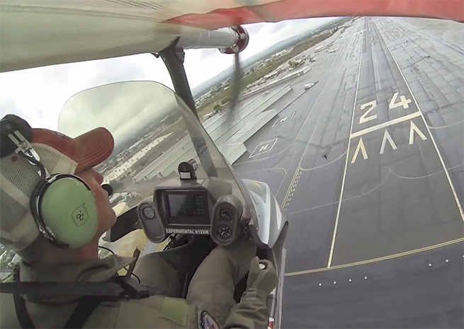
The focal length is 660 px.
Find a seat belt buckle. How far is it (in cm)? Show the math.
Position in the image: (132, 288)
Edges: (115, 277), (149, 296)
Size in the image = √((149 − 115)² + (296 − 277)²) = 39 px
Physical size ≈ 7.5 cm
Distance = focal length × physical size ÷ size in the image = 660 × 7.5 ÷ 39 = 126.9 cm
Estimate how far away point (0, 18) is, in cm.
111.0
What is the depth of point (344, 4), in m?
1.40
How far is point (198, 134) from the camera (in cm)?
164.7
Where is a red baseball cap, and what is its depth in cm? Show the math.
Position in the image: (78, 146)
Edges: (32, 138), (112, 151)
Size in the image = √((112 − 32)² + (151 − 138)²) = 81 px
Physical size ≈ 16.7 cm
Distance = focal length × physical size ÷ size in the image = 660 × 16.7 ÷ 81 = 136.1 cm
